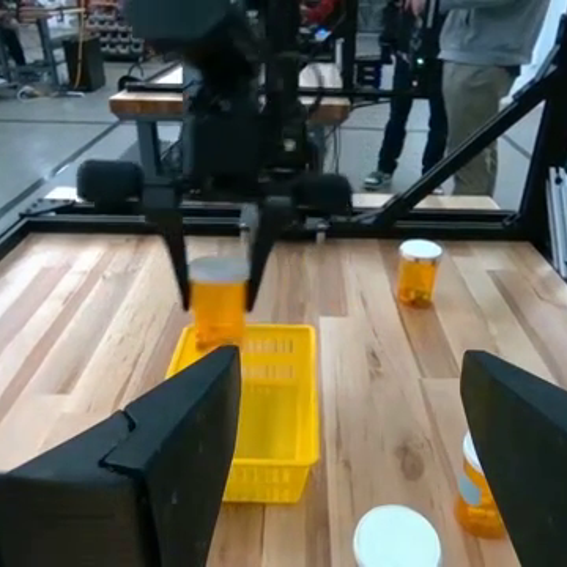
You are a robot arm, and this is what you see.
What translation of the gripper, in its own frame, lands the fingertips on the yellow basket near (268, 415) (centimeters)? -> 4.8 cm left / 19.2 cm down / 27.1 cm forward.
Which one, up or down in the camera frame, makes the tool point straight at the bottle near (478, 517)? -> Down.
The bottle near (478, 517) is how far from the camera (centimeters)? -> Around 33.4 cm.
